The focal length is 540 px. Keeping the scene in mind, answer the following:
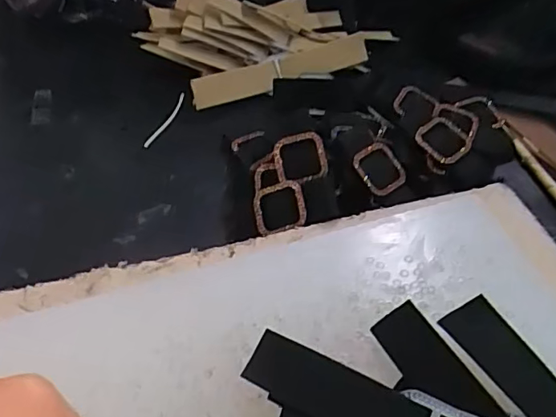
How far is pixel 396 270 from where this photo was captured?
232 mm

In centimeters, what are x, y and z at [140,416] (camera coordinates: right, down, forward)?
(-4.9, 7.3, 19.0)

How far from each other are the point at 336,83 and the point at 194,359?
0.229 meters

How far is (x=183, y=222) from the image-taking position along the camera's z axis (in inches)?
12.35

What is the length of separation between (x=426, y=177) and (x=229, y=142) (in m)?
0.126

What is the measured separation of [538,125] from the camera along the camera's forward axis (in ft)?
1.179

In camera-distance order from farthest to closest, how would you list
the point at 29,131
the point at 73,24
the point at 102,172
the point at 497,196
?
the point at 73,24
the point at 29,131
the point at 102,172
the point at 497,196

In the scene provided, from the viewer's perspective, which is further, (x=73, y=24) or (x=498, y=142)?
(x=73, y=24)

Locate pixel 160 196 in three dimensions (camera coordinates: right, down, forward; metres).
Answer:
(-0.071, -0.007, 0.327)

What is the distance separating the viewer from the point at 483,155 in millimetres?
326

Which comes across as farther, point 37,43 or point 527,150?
point 37,43

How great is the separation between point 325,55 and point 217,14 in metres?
0.085

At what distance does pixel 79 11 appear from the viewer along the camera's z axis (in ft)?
1.559

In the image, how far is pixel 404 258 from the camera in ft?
0.776

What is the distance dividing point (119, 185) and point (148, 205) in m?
0.029

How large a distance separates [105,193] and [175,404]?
0.175 meters

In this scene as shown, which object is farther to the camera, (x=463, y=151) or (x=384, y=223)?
(x=463, y=151)

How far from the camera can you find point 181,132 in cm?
36.8

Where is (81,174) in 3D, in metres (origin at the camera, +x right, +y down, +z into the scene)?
(-0.127, -0.022, 0.349)

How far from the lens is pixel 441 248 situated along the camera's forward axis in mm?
239

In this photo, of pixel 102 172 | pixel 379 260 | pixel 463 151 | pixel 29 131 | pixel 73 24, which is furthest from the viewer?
pixel 73 24

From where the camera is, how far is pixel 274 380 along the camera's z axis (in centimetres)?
18.3

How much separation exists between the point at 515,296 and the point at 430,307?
1.45 inches
